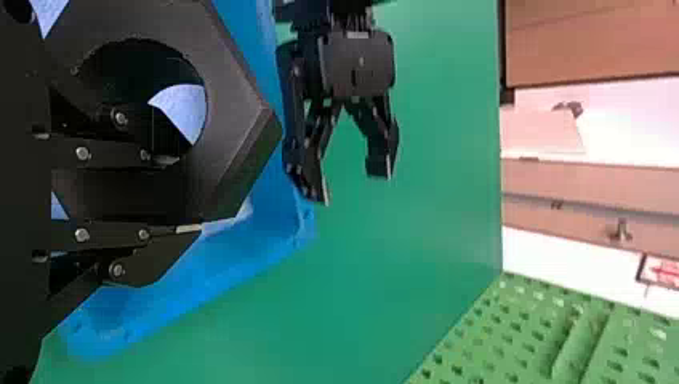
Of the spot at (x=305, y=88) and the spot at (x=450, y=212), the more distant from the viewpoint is the spot at (x=450, y=212).
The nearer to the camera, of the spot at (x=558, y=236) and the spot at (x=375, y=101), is the spot at (x=375, y=101).
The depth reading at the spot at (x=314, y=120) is 10 inches.
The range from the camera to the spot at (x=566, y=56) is 84 inches.
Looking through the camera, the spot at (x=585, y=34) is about 80 inches away.
